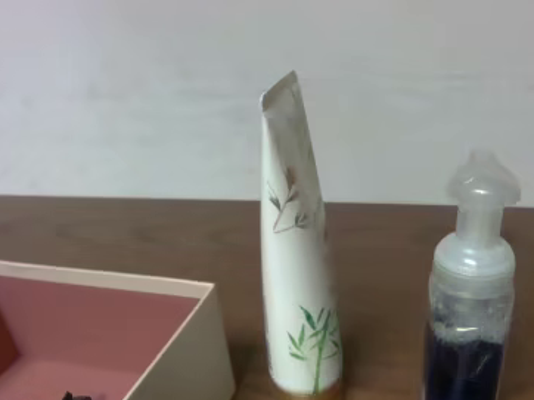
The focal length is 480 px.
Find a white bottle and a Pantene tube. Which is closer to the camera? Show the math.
White bottle: at (475, 260), depth ≈ 23.2 cm
Pantene tube: at (301, 322), depth ≈ 27.3 cm
Comparison: 23.2 < 27.3
Closer to the camera: white bottle
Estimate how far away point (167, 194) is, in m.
0.659
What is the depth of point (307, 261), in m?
0.255
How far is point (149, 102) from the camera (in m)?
0.592
